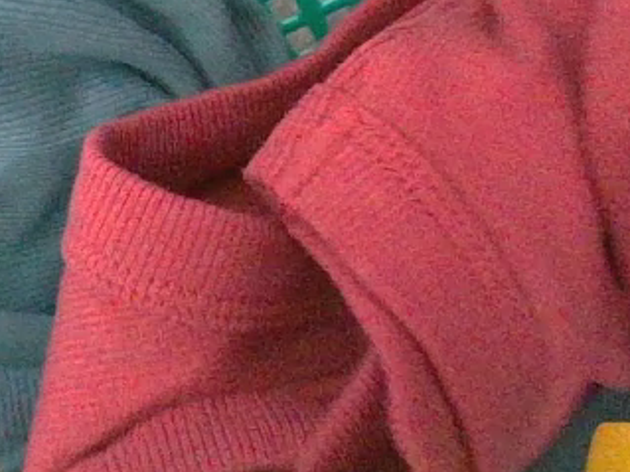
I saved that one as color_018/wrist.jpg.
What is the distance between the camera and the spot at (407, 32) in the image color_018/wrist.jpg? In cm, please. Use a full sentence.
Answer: The scene depth at the spot at (407, 32) in the image color_018/wrist.jpg is 12.2 cm.
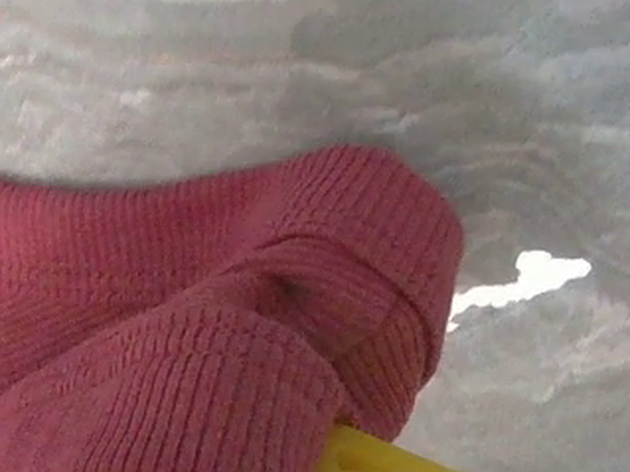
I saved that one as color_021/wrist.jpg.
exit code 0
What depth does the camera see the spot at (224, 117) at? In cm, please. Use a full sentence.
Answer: The camera sees the spot at (224, 117) at a depth of 11.4 cm.
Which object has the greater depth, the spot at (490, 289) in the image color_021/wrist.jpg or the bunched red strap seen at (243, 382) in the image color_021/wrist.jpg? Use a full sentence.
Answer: Looking at the spot at (490, 289) in the image color_021/wrist.jpg and the bunched red strap seen at (243, 382) in the image color_021/wrist.jpg, the one further back is the spot at (490, 289) in the image color_021/wrist.jpg.
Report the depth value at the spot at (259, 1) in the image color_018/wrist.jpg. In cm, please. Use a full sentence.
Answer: The camera sees the spot at (259, 1) in the image color_018/wrist.jpg at a depth of 15.9 cm.
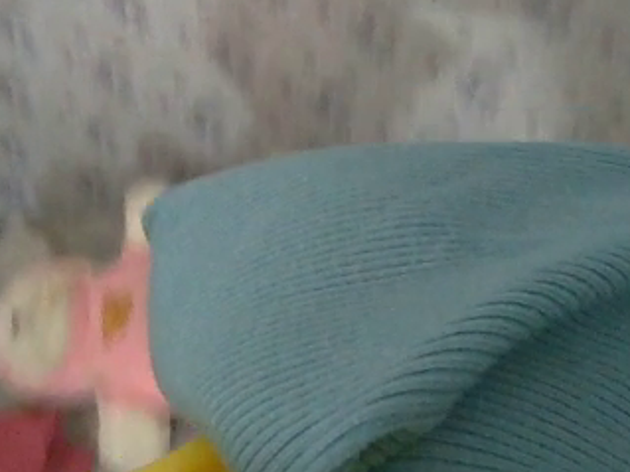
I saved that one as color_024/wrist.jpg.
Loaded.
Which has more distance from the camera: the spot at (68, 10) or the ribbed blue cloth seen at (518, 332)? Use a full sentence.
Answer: Of the ribbed blue cloth seen at (518, 332) and the spot at (68, 10), the more remote from the camera is the spot at (68, 10).
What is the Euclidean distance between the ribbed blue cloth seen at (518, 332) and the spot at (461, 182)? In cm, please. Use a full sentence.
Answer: Going straight from the ribbed blue cloth seen at (518, 332) to the spot at (461, 182) covers 2.4 cm.
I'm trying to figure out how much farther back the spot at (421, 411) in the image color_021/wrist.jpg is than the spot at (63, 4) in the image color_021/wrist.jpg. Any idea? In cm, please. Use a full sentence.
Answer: Along the viewing axis, the spot at (421, 411) in the image color_021/wrist.jpg lies beyond the spot at (63, 4) in the image color_021/wrist.jpg by 2.0 cm.
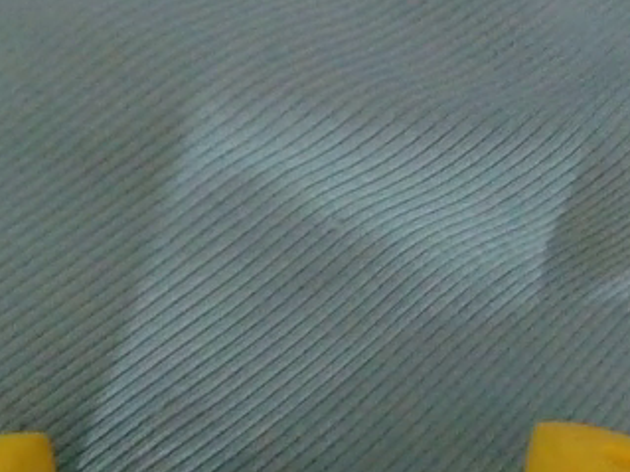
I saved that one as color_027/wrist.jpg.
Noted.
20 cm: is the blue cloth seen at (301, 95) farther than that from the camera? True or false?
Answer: false
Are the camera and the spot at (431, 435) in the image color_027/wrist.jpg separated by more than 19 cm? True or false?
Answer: false
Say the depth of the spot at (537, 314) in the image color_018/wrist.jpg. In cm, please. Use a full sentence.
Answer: From the lens, the spot at (537, 314) in the image color_018/wrist.jpg is about 11.6 cm away.
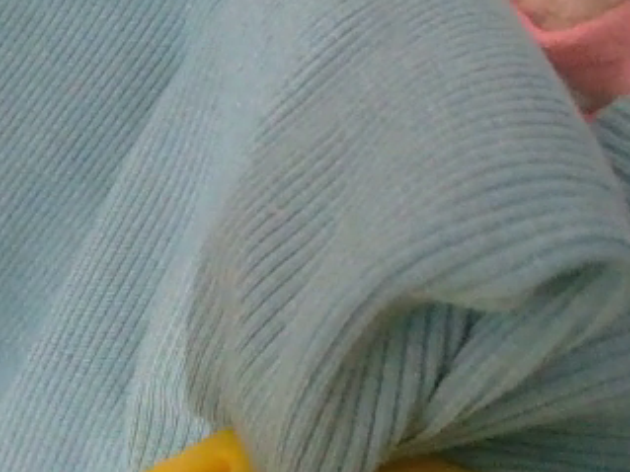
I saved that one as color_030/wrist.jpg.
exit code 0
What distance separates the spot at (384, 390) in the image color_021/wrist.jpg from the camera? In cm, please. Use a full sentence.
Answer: The scene depth at the spot at (384, 390) in the image color_021/wrist.jpg is 10.1 cm.
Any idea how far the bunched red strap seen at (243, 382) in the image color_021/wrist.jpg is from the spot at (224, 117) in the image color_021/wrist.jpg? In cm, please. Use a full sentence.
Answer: The real-world distance between the bunched red strap seen at (243, 382) in the image color_021/wrist.jpg and the spot at (224, 117) in the image color_021/wrist.jpg is approximately 4.9 cm.
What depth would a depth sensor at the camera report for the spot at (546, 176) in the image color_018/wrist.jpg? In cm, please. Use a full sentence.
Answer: From where the picture was taken, the spot at (546, 176) in the image color_018/wrist.jpg is about 11.2 cm away.
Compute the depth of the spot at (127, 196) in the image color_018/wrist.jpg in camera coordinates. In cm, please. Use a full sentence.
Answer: The estimated depth of the spot at (127, 196) in the image color_018/wrist.jpg from the camera is 11.8 cm.
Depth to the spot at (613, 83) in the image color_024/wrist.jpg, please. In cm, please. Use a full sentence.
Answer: From the lens, the spot at (613, 83) in the image color_024/wrist.jpg is about 51.6 cm away.
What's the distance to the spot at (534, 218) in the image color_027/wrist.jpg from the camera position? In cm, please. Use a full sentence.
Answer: Measured from the camera, the spot at (534, 218) in the image color_027/wrist.jpg is 11.5 cm away.
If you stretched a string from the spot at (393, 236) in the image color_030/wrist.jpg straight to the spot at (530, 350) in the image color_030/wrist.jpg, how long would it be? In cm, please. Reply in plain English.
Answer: Straight-line distance, the spot at (393, 236) in the image color_030/wrist.jpg to the spot at (530, 350) in the image color_030/wrist.jpg: 1.5 cm.
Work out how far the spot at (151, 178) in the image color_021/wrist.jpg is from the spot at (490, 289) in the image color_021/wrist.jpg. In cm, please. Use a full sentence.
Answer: The spot at (151, 178) in the image color_021/wrist.jpg and the spot at (490, 289) in the image color_021/wrist.jpg sit about 5.5 cm from each other.
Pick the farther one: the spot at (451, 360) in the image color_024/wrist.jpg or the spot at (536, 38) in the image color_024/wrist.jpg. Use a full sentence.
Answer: From the camera's viewpoint, the farther of the spot at (451, 360) in the image color_024/wrist.jpg and the spot at (536, 38) in the image color_024/wrist.jpg is the spot at (536, 38) in the image color_024/wrist.jpg.
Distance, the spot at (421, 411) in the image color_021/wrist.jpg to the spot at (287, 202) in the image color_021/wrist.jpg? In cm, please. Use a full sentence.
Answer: The vector from the spot at (421, 411) in the image color_021/wrist.jpg to the spot at (287, 202) in the image color_021/wrist.jpg has a length of 4.6 cm.
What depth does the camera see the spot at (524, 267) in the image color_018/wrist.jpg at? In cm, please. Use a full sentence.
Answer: In camera coordinates, the spot at (524, 267) in the image color_018/wrist.jpg has a depth of 11.7 cm.
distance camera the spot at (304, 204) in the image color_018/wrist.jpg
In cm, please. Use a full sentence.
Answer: Measured from the camera, the spot at (304, 204) in the image color_018/wrist.jpg is 11.8 cm away.
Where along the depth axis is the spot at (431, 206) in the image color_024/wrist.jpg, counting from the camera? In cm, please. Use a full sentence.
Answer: The scene depth at the spot at (431, 206) in the image color_024/wrist.jpg is 8.8 cm.
